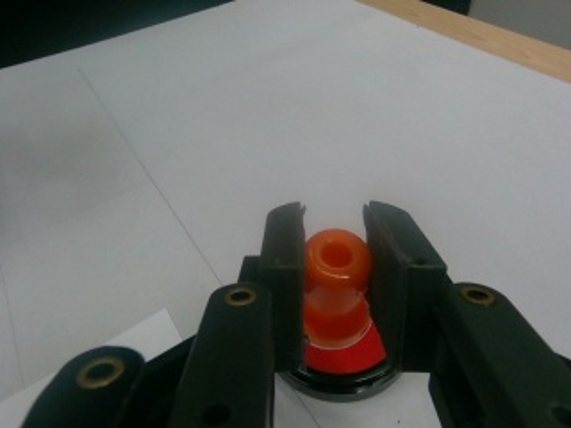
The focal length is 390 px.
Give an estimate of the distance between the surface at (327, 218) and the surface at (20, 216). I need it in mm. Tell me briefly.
Estimated: 186 mm.

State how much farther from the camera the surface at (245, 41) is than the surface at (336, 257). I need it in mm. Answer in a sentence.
The surface at (245, 41) is farther by 291 mm.

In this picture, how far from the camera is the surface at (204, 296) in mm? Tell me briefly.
Around 190 mm.

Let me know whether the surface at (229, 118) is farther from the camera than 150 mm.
Yes.

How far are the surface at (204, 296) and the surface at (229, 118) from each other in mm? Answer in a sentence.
My estimate is 151 mm.

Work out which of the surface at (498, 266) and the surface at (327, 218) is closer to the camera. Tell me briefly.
The surface at (498, 266), by the look of it.

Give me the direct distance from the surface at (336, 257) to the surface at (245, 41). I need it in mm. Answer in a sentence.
I get 344 mm.

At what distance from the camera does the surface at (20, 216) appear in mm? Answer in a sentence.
I'd say 240 mm.

